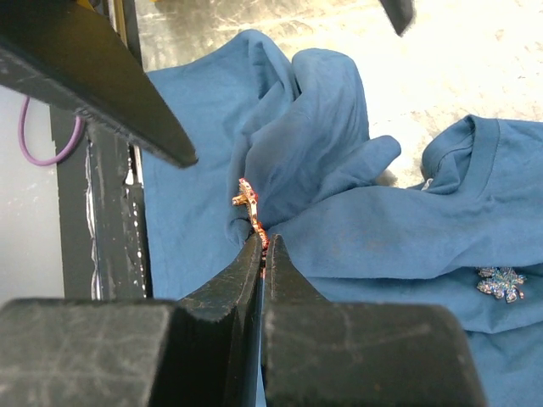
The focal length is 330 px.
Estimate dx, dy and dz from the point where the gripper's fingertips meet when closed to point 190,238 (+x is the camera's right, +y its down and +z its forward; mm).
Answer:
(-93, 23, 225)

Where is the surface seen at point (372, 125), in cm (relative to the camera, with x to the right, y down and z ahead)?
(9.7, -7.8, 34.3)

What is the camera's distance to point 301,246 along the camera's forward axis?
197 millimetres

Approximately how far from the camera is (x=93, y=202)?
42.7 centimetres

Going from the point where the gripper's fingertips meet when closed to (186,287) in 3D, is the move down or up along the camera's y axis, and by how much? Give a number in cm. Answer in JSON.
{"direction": "down", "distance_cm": 7.5}

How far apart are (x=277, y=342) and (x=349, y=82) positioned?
0.288 meters

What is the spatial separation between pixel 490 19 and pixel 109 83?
37.3 centimetres

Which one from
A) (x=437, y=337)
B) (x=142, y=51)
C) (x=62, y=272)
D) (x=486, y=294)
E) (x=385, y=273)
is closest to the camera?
(x=437, y=337)

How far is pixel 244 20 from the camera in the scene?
418 mm

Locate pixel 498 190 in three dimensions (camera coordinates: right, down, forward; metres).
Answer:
(0.192, -0.010, 0.287)

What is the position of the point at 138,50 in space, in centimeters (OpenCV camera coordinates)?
(-19.4, -21.1, 46.1)

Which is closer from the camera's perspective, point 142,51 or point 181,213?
point 181,213

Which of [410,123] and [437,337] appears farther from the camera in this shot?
[410,123]

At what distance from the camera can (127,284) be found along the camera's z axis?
0.389 meters

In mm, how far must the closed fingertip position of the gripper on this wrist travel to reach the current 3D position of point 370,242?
90

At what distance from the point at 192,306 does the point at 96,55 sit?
9.1 cm

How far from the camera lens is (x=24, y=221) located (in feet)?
1.504

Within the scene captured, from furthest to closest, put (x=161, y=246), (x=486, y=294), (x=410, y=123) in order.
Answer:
(x=161, y=246), (x=410, y=123), (x=486, y=294)

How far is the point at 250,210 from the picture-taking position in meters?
0.160

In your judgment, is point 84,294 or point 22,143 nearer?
point 84,294

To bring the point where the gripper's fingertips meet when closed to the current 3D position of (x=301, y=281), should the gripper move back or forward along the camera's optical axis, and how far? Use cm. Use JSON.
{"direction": "back", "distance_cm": 5.6}

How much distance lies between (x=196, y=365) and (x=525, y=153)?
1.125 ft

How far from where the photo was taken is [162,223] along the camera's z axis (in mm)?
390

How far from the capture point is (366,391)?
2.9 centimetres

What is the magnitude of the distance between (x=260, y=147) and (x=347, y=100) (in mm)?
110

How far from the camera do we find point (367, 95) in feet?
1.150

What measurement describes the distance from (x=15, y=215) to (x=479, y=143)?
0.580m
